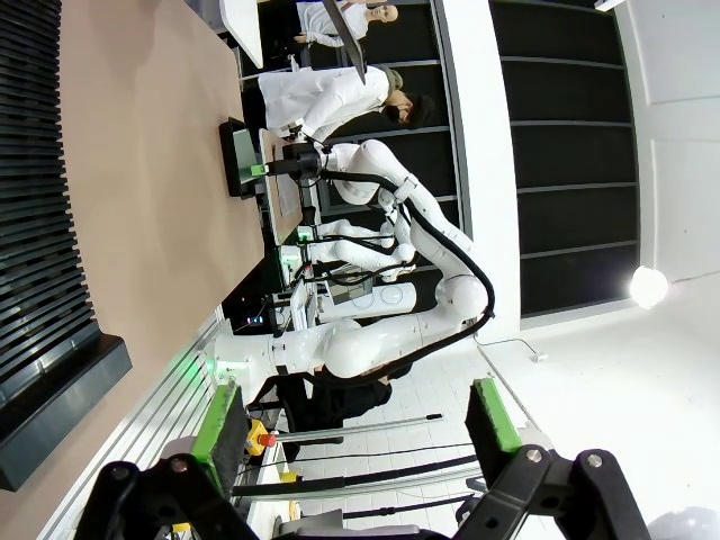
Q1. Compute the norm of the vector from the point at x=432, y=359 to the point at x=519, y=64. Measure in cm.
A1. About 397.2 centimetres.

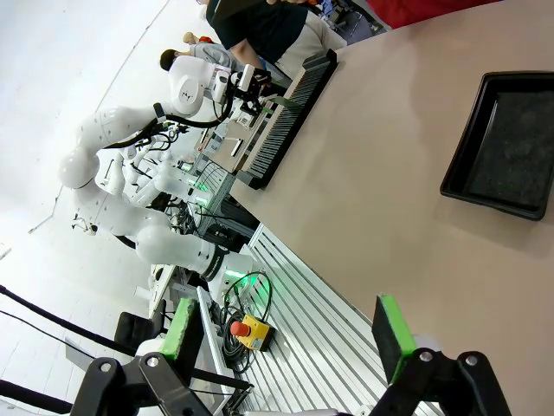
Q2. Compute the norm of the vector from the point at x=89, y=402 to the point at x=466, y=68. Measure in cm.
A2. About 56.3 centimetres.

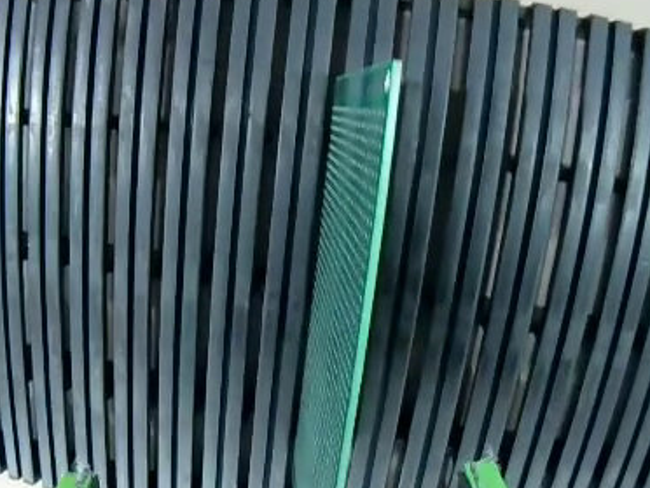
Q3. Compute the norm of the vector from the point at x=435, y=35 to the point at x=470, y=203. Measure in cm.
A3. About 4.6 centimetres.

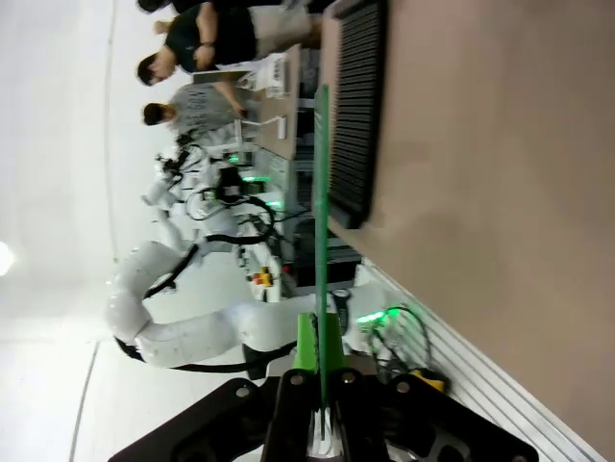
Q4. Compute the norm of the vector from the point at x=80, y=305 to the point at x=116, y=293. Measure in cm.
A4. About 442.2 centimetres.

